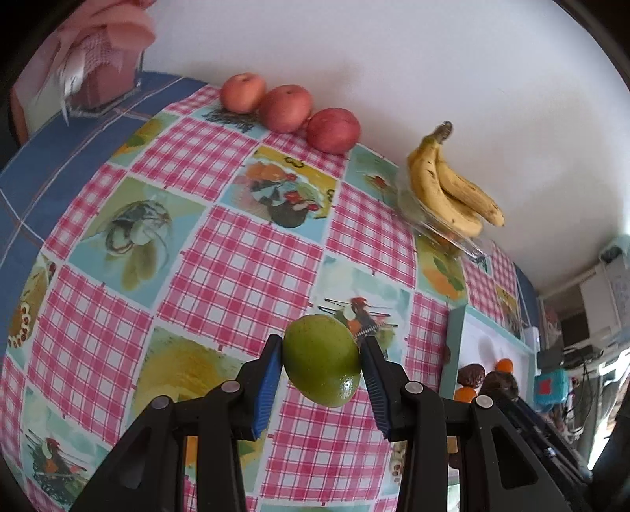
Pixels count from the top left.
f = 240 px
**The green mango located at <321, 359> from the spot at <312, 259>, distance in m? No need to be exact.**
Approx. 0.15 meters.

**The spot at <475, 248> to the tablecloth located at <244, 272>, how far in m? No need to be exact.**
Approx. 0.33 meters.

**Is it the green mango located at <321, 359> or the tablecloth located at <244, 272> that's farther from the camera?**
The tablecloth.

